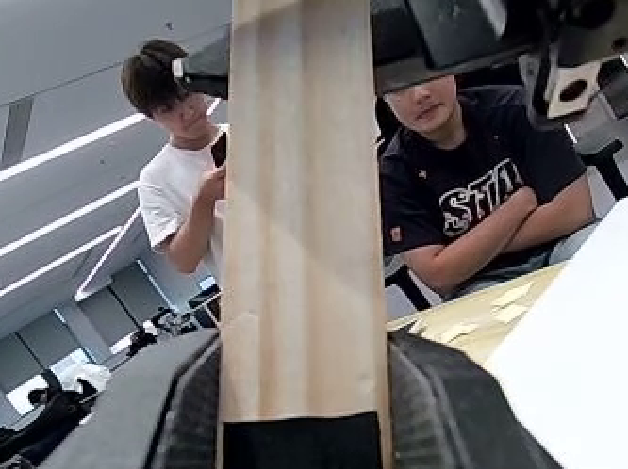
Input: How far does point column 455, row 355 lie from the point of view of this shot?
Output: Roughly 8.5 cm.
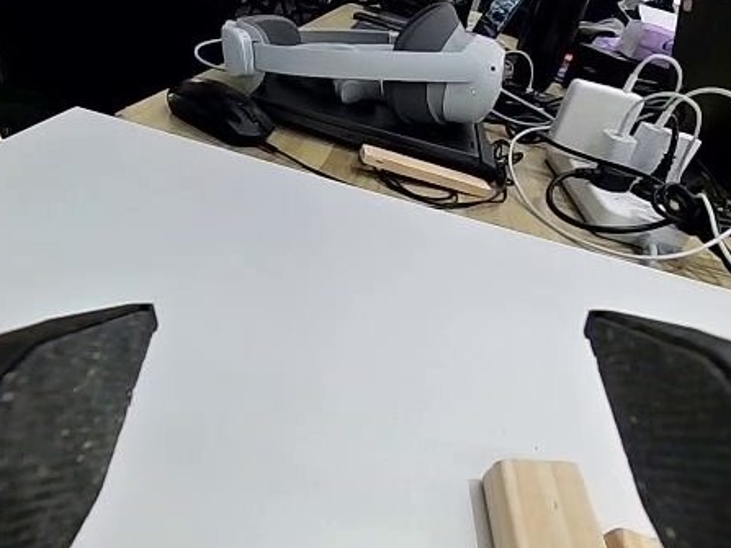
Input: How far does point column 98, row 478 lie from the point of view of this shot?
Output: Roughly 7.7 cm.
